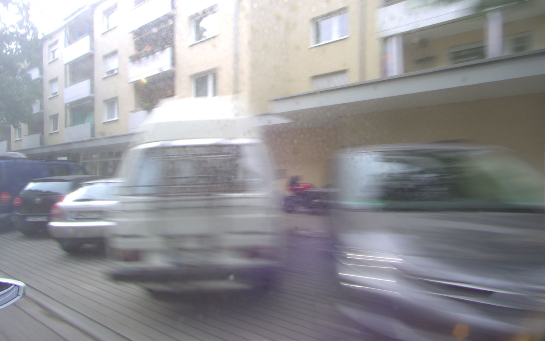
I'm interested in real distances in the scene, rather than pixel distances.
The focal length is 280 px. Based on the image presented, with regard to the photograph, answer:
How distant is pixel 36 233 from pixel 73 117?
17142mm

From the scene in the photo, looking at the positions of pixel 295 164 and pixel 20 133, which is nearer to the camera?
pixel 295 164

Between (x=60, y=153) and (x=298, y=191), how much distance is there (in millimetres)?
21830

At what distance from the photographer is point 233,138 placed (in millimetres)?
3220

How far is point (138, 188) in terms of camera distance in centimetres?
305

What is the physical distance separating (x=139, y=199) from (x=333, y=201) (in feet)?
6.52

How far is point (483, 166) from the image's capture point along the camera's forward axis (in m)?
2.75

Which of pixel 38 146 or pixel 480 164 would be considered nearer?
pixel 480 164

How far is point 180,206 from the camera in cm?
285

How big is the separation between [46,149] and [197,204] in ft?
75.0

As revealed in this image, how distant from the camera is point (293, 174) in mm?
10626

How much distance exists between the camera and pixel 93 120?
19.1m

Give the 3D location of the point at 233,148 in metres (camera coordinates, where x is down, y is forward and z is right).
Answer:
(-0.30, 3.17, -0.45)

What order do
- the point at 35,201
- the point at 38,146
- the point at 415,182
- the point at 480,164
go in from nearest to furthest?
the point at 480,164 < the point at 415,182 < the point at 35,201 < the point at 38,146

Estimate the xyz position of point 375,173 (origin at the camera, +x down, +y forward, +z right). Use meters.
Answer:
(-0.02, 3.15, 1.16)

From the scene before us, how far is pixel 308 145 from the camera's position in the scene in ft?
33.7

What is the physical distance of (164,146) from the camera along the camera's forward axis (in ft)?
10.2

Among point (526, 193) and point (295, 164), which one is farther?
point (295, 164)

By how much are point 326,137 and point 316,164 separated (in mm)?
989

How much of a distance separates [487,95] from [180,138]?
21.3 feet

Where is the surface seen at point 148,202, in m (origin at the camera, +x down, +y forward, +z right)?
(0.26, 2.87, -1.29)

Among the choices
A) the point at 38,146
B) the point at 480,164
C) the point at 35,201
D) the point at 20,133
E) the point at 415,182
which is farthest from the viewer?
the point at 20,133

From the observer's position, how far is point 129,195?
3.03 metres
